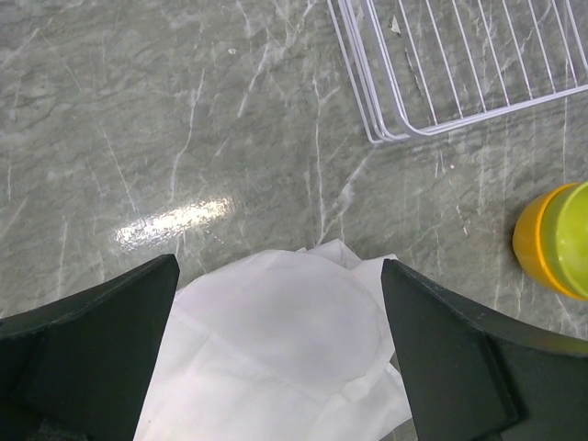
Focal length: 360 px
To center on the yellow-green bowl at <564, 224>, the arm must translate right.
The fingertips would come level with the white cloth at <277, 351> after a forward move of 1.1 inches.
Along the gripper's pointing direction, the yellow-green bowl at <564, 224> lies ahead of the fingertips by 5.5 inches.
The side offset from the fingertips to the white cloth works out to 0.3 inches to the left.
